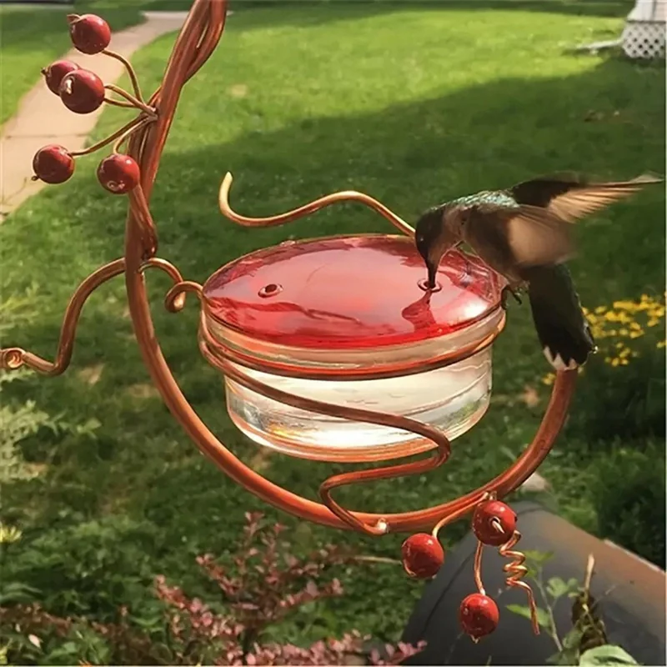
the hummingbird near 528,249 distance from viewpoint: 0.51 m
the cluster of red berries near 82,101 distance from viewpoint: 0.49 m
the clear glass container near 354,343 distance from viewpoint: 0.51 m
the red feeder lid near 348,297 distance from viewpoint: 0.54 m
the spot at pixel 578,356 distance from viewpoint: 0.51 m
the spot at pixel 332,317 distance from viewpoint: 0.53 m
